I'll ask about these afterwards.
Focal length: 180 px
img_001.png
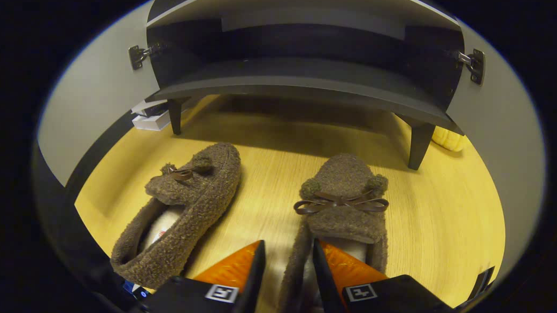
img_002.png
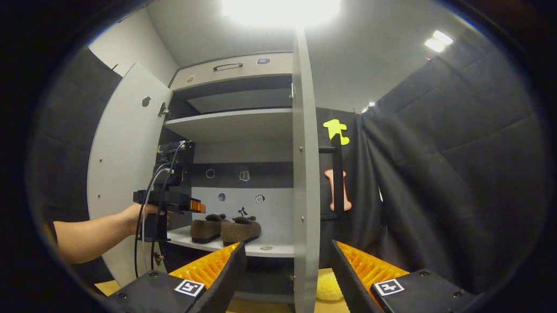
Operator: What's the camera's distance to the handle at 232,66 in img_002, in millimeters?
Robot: 555 millimetres.
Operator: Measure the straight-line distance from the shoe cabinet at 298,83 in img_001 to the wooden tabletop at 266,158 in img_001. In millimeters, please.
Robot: 131 millimetres.
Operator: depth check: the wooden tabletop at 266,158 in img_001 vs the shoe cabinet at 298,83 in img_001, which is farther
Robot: The wooden tabletop.
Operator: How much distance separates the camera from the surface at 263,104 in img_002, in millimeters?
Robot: 736 millimetres.
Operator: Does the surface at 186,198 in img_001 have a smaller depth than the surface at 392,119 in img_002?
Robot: Yes.
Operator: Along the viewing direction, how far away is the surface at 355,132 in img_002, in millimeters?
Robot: 1317 millimetres.
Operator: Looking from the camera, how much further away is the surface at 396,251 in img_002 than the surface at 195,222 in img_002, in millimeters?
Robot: 240 millimetres.
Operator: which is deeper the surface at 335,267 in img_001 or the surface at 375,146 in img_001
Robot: The surface at 375,146 in img_001.
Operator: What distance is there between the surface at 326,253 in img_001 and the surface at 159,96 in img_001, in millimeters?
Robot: 339 millimetres.
